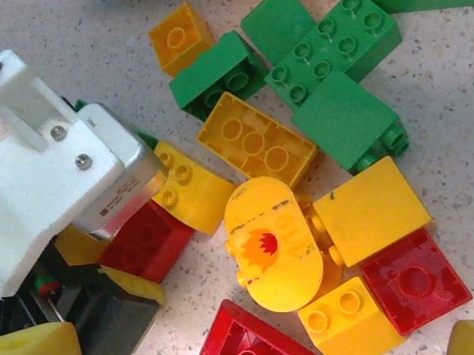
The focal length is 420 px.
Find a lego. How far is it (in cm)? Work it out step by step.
Pixel: (341, 121)
Opposite edges: (328, 154), (377, 98)
Size in the image = √((377 − 328)² + (154 − 98)²) = 74 px
True size ≈ 3.1 cm
Depth = focal length × true size / size in the image = 420 × 3.1 / 74 = 17.6 cm
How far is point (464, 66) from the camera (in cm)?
19.4
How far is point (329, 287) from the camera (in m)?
0.181
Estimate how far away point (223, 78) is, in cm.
22.9
